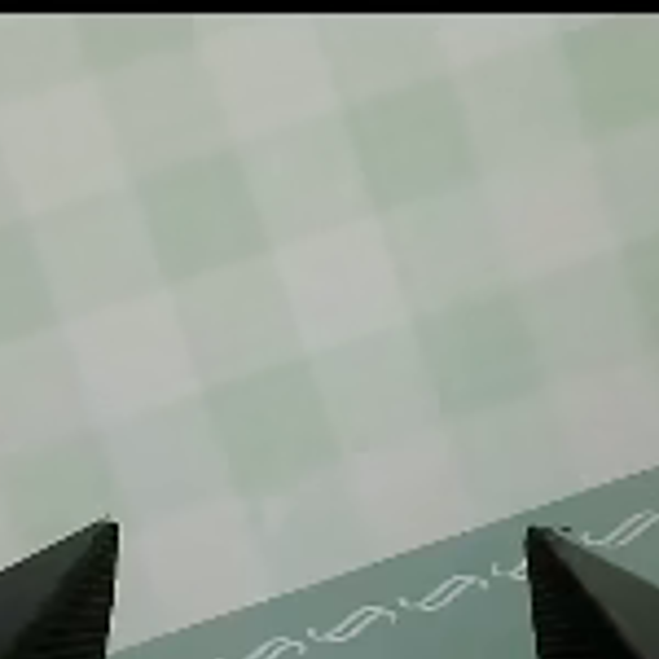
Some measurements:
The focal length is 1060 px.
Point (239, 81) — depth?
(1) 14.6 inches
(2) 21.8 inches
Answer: 1
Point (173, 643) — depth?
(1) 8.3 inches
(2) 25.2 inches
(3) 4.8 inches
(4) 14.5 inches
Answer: 4
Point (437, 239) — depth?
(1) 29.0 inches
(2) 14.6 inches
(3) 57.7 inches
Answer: 2
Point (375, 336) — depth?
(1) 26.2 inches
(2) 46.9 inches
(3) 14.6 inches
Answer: 3
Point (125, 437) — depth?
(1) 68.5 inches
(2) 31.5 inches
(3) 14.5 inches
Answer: 3
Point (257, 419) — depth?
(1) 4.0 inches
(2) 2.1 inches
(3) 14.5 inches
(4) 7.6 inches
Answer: 3
